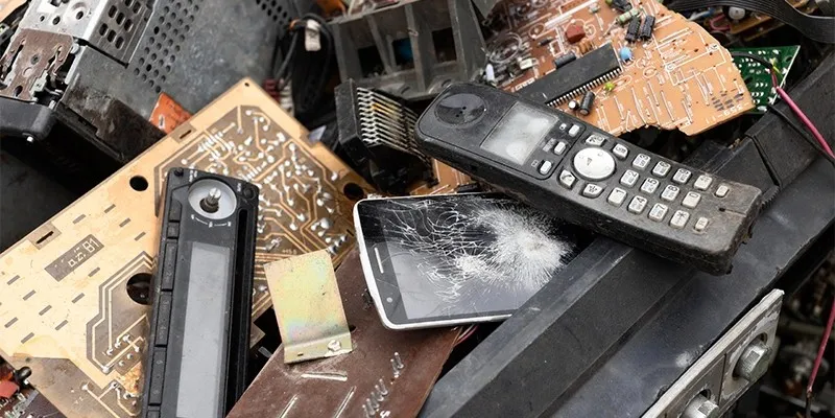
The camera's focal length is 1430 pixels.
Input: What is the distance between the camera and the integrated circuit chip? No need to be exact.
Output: 75 centimeters.
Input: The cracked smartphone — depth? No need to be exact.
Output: 67 centimeters.
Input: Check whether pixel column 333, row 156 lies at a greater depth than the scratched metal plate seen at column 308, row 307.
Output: Yep.
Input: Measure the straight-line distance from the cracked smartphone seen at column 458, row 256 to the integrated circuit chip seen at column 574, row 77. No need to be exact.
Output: 14 centimeters.
